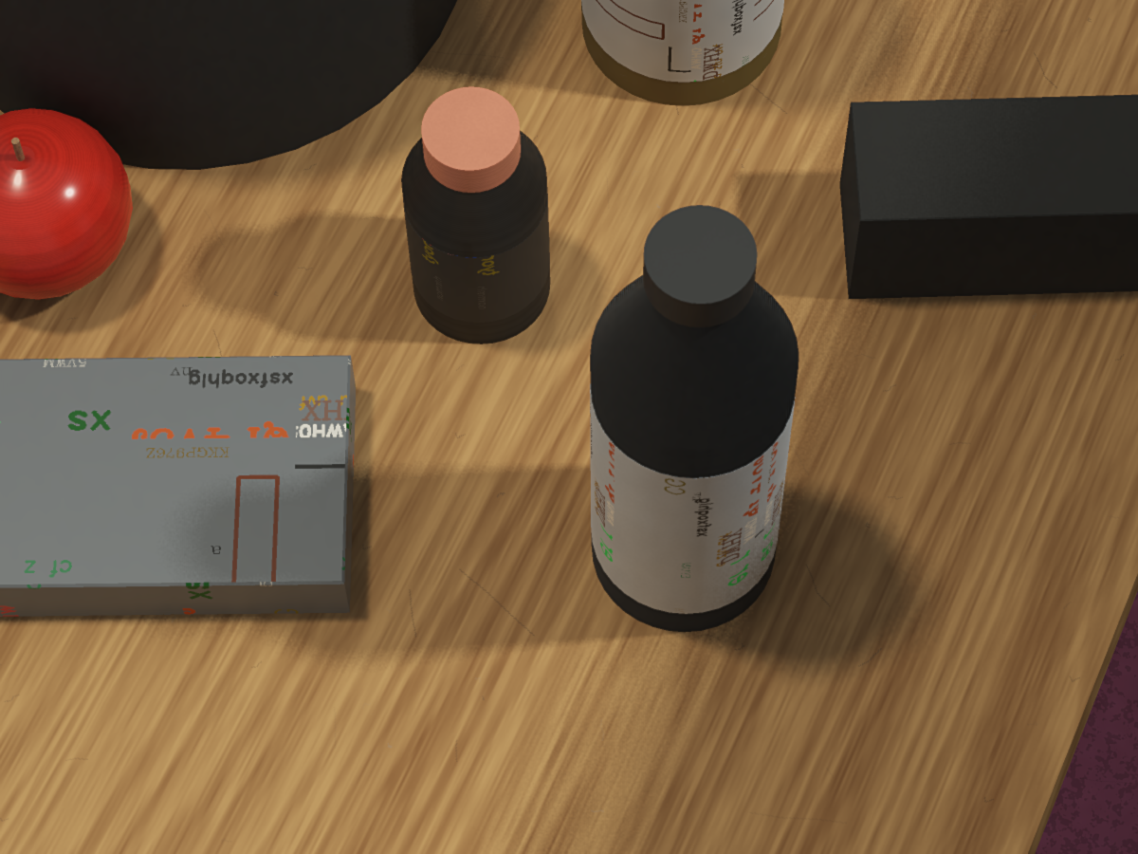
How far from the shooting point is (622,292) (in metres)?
0.847

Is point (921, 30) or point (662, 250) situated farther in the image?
point (921, 30)

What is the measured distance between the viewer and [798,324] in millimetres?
1002

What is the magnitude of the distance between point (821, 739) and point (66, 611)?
240 mm

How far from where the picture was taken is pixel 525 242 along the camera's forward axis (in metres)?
0.953

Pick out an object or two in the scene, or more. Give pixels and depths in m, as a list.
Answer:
- bottle [690,426]: 0.831 m

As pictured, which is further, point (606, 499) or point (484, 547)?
point (484, 547)

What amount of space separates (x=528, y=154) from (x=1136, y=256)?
0.204m

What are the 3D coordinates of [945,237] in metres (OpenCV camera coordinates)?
(0.121, -0.061, 0.971)

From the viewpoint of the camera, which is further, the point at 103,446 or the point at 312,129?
the point at 312,129

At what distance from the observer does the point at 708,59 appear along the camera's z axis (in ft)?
3.335

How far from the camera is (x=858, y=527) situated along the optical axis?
0.969m

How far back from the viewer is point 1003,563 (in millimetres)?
962

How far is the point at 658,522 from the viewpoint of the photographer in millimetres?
883

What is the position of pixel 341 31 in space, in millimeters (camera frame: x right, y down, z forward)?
(-74, -129, 988)

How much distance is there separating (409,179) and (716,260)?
0.175 meters

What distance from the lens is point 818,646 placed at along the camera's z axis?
0.950 m

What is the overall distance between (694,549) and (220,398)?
169 mm
